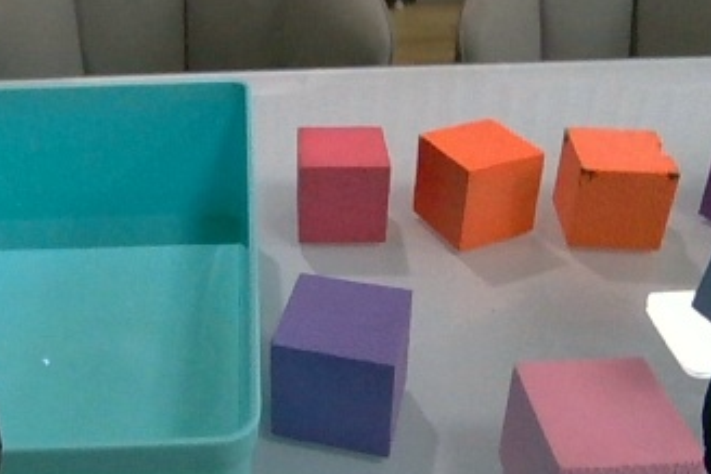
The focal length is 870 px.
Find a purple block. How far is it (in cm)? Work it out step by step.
Position in the image: (339, 353)
Edges: (325, 445), (350, 282)
Span in pixels = √((350 − 325)² + (445 − 282)²) = 165 px
True span ≈ 8.0 cm
Distance = focal length × true span ÷ span in pixels = 870 × 8.0 ÷ 165 = 42.2 cm
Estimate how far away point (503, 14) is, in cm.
97.4
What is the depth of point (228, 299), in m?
0.53
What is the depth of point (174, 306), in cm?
52.8
